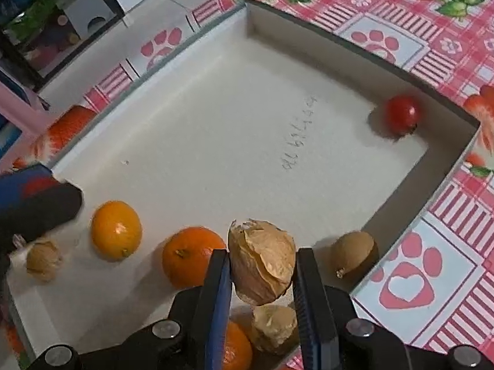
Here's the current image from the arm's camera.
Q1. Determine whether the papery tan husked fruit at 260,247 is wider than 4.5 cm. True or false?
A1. false

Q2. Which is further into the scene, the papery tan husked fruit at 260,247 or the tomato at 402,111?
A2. the tomato

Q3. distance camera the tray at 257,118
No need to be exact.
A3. 25 cm

